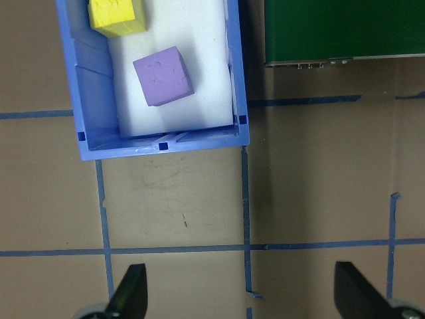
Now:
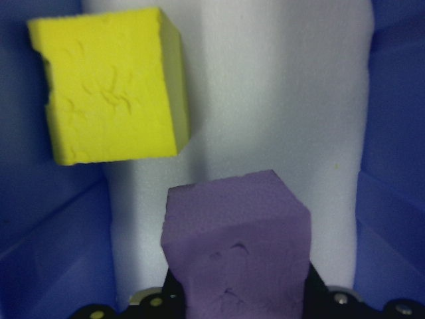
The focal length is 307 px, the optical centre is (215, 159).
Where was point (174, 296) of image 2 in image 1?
on the gripper
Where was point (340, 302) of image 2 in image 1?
on the gripper
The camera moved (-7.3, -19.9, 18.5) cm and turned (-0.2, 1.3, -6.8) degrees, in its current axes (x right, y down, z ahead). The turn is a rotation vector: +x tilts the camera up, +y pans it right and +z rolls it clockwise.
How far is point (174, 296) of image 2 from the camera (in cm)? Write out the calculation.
Same point in image 1: it moves with the camera, so can't triangulate
Estimated depth ≈ 11.4 cm
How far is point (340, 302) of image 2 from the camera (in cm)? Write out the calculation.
Same point in image 1: it moves with the camera, so can't triangulate
Estimated depth ≈ 10.6 cm
